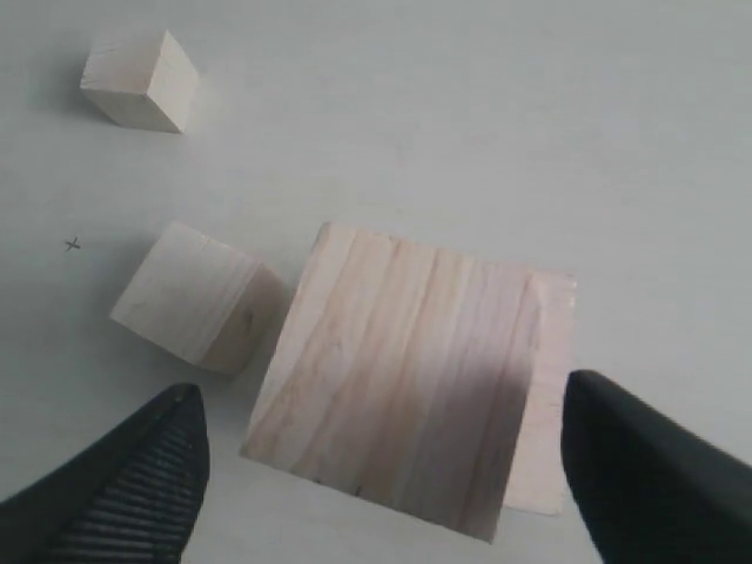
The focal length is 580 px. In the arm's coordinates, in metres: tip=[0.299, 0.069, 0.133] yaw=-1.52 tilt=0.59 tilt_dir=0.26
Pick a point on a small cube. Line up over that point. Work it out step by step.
Small cube: at (139, 79)
Going straight down, the gripper lands at: (388, 418)
Error right in the picture ≈ -0.136 m
Error up in the picture ≈ 0.157 m
Picture right, in the arm's axes = (cos(yaw), sin(yaw)) = (cos(-1.52), sin(-1.52)) = (0.051, -0.999)
Picture up, in the arm's axes = (-sin(yaw), cos(yaw)) = (0.999, 0.051)
Move = error right · picture right + error up · picture up = -0.136 · (0.051, -0.999) + 0.157 · (0.999, 0.051) = (0.150, 0.144) m
New position = tip + move = (0.299, 0.069) + (0.150, 0.144) = (0.449, 0.213) m
Length of the move = √(0.150² + 0.144²) = 0.208 m
Lined up before the move (within 0.02 m)? 0.208 ≥ 0.02, so no
